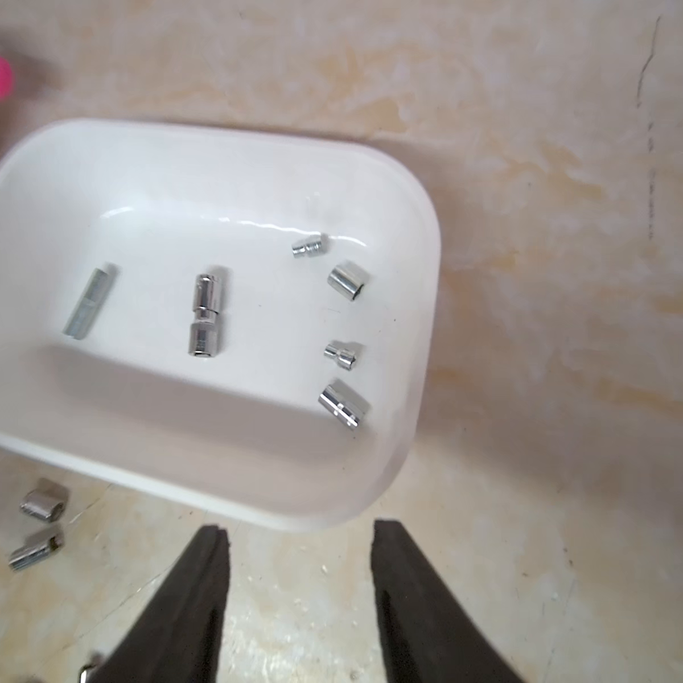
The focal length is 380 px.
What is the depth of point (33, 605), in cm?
22.9
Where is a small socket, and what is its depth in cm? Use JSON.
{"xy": [46, 542], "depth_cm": 23.1}
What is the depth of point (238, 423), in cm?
23.1
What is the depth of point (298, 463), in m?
0.22
